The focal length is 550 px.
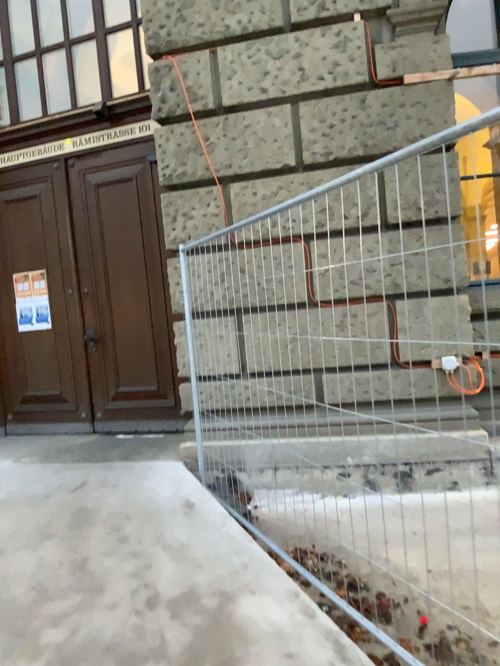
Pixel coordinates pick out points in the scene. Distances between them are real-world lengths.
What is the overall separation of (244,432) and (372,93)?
101 inches

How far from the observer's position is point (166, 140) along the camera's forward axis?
432 centimetres

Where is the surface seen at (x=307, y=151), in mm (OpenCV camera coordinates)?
(432, -1294, 4090)

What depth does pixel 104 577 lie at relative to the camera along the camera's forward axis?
272 cm

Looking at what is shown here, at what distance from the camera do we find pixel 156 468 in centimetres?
429

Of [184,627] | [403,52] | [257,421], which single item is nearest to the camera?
[184,627]

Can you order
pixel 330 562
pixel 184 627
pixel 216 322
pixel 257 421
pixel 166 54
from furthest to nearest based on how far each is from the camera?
pixel 166 54 → pixel 216 322 → pixel 257 421 → pixel 330 562 → pixel 184 627

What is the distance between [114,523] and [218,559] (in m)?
0.85

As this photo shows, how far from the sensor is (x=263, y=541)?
304 centimetres

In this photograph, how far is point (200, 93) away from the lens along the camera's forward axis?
13.9 feet

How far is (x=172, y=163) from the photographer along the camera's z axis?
169 inches

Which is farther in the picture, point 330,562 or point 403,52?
point 403,52

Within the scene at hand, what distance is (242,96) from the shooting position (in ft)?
13.7

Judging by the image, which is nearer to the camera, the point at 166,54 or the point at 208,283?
the point at 208,283

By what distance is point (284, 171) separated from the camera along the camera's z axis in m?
4.14

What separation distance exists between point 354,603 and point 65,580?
55.8 inches

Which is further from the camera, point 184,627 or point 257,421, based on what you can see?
point 257,421

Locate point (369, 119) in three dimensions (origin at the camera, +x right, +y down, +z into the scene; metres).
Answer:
(0.87, -1.49, 4.00)

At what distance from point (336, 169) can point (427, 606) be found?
117 inches

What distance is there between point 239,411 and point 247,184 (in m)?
1.78

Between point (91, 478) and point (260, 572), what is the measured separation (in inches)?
77.5

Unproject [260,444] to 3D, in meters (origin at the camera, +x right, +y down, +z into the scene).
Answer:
(0.07, 0.71, 3.30)

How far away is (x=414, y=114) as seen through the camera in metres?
3.94
